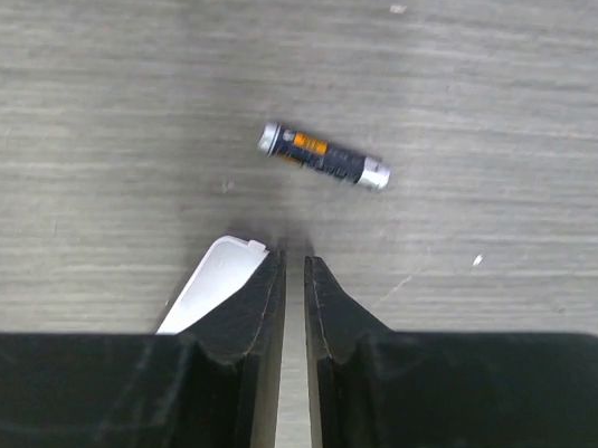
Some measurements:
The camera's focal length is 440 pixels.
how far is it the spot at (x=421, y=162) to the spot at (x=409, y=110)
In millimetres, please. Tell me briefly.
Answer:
roughly 18 millimeters
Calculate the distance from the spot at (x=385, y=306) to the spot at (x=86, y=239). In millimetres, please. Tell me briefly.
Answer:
Close to 107 millimeters.
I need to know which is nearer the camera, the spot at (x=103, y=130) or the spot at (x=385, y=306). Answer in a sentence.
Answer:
The spot at (x=103, y=130) is the nearer one.
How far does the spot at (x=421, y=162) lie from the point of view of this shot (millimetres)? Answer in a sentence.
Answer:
I'd estimate 145 millimeters.
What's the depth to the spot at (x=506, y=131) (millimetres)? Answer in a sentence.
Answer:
It's about 144 millimeters away.
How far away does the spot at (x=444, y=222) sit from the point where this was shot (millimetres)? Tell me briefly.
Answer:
Looks like 153 millimeters.
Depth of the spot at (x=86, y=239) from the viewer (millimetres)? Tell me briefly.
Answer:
145 millimeters.
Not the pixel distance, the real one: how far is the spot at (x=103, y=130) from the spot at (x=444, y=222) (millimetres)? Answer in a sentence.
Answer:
They're about 116 millimeters apart.
